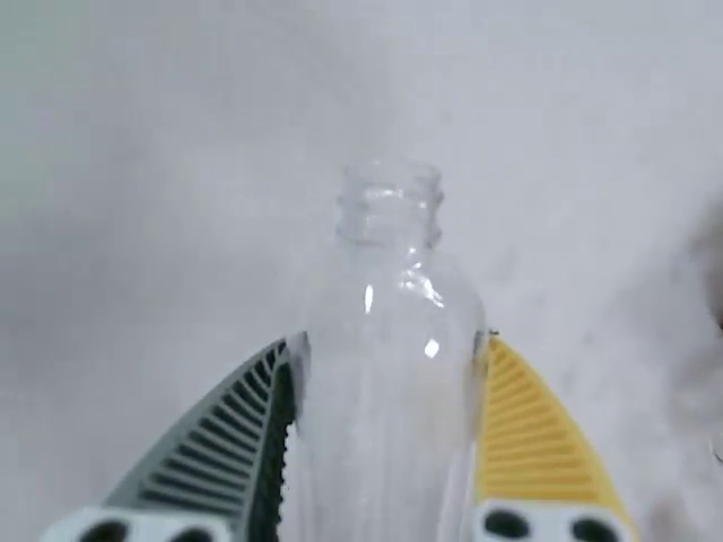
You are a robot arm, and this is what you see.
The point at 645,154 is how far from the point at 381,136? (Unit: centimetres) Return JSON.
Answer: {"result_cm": 10.4}
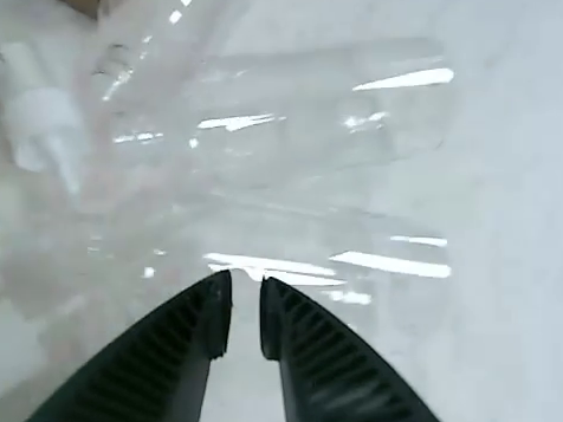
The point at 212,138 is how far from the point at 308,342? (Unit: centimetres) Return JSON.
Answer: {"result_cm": 10.7}
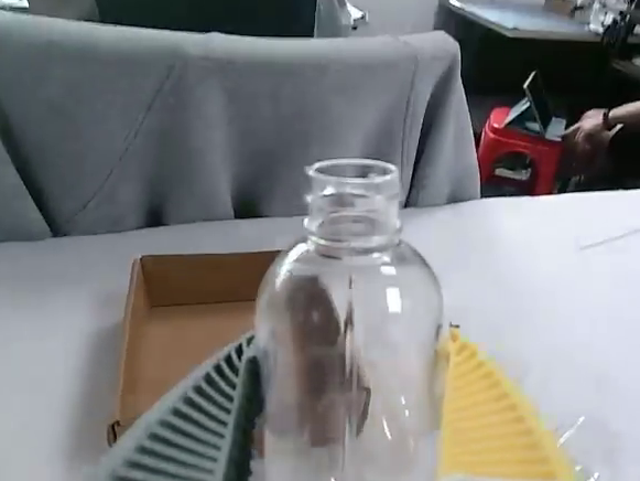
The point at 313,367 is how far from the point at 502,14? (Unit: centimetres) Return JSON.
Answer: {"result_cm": 197.9}
